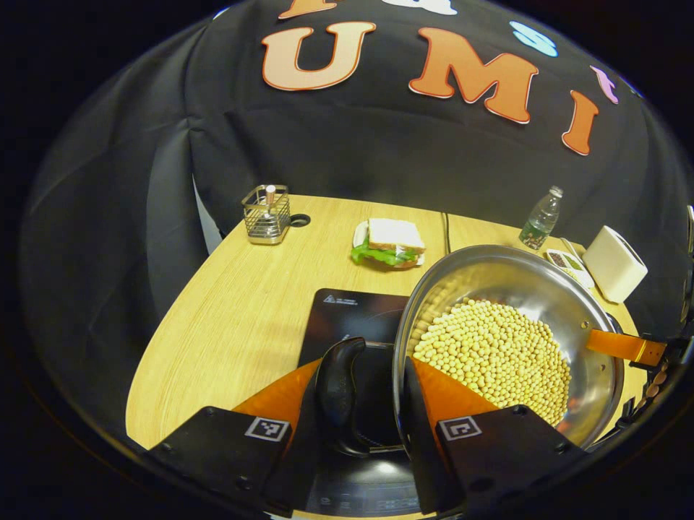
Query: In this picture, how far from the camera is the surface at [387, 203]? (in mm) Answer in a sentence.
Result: The depth is 696 millimeters.
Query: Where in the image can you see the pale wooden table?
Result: [240, 318]
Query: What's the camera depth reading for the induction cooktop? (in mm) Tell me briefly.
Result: Around 281 millimeters.
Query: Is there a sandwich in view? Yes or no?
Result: yes
